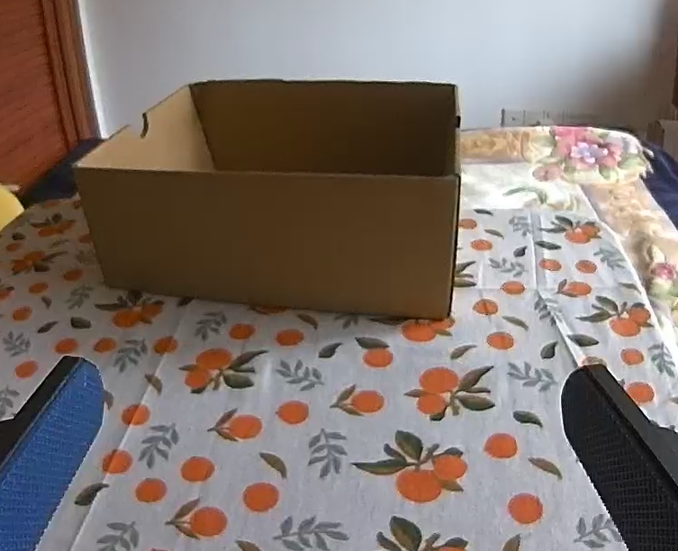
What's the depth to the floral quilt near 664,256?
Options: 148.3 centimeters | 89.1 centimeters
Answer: 89.1 centimeters
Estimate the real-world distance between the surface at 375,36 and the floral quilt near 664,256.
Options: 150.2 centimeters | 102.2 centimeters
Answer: 150.2 centimeters
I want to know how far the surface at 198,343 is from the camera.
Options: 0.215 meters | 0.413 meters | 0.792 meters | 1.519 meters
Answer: 0.413 meters
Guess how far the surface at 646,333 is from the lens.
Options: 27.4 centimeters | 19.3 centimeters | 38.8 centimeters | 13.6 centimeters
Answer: 38.8 centimeters
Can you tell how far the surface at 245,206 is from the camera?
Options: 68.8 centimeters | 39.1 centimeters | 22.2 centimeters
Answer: 39.1 centimeters
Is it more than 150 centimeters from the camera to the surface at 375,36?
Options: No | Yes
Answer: Yes
